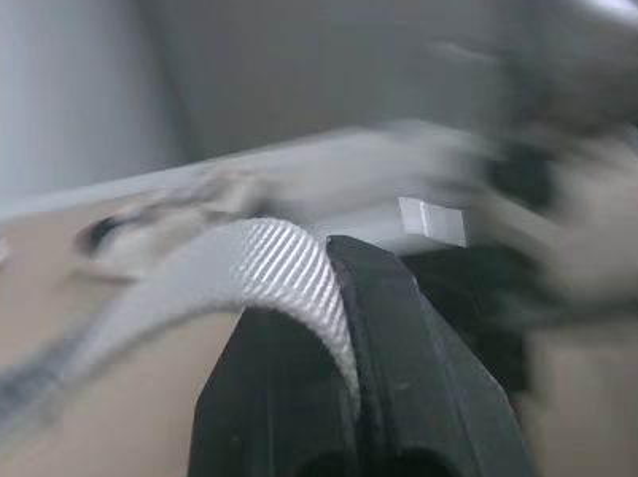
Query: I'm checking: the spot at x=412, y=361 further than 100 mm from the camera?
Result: no
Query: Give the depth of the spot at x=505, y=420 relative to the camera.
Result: 66 mm
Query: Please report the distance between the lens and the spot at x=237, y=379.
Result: 65 mm
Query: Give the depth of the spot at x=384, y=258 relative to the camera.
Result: 80 mm
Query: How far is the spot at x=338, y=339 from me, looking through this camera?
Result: 67 mm
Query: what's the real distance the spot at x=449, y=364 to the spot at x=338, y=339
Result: 12 mm
